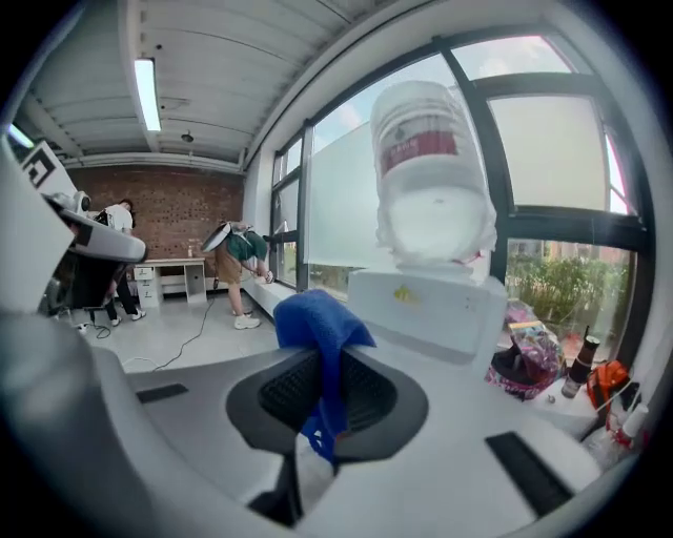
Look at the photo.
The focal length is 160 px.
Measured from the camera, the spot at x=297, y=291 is 1.81 m away.
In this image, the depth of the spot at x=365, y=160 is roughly 1.15 m.
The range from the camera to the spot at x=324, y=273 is 1.64 m.
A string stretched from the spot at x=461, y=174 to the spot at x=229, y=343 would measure 1.91 m.
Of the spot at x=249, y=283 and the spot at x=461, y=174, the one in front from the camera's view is the spot at x=461, y=174.
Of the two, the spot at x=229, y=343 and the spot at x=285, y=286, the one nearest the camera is the spot at x=229, y=343.
